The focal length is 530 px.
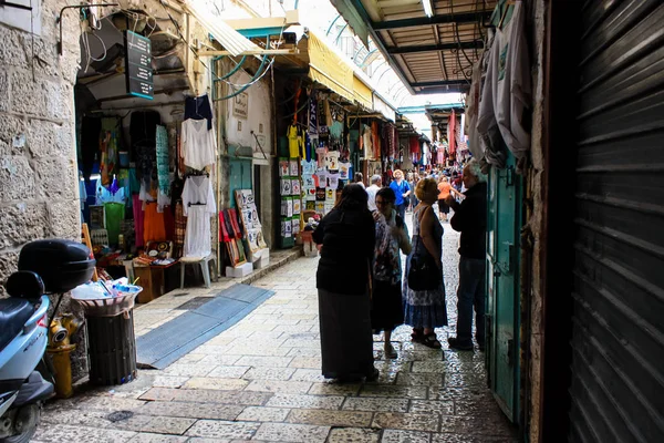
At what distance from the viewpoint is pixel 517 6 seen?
9.43ft

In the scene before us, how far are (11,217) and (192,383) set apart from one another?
2.10m

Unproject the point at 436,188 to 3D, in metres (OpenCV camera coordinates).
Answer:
(1.08, -0.34, 5.47)

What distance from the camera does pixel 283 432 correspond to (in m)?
3.87

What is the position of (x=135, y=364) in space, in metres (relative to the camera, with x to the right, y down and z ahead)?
(-1.86, 1.36, 5.03)

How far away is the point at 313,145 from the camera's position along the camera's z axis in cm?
1379

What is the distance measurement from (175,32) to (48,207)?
4098mm

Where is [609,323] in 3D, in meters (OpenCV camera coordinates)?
(1.00, 0.37, 1.91)

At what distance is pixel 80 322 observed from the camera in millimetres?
4695

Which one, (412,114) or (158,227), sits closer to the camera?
(158,227)

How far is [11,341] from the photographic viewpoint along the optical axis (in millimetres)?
3176

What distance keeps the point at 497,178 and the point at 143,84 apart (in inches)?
177

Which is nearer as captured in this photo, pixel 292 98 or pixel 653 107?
pixel 653 107

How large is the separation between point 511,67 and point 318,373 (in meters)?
3.42

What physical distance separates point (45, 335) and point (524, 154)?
3343 mm

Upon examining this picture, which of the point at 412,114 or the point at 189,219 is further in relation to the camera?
the point at 412,114

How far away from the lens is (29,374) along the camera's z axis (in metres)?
3.44

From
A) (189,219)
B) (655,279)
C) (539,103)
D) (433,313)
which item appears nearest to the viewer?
(655,279)

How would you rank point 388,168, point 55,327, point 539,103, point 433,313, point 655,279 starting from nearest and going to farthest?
point 655,279, point 539,103, point 55,327, point 433,313, point 388,168

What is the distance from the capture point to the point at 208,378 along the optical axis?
16.6 ft

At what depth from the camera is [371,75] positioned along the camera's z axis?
19875 mm

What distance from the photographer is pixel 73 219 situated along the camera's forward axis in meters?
4.86

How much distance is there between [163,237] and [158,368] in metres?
4.33
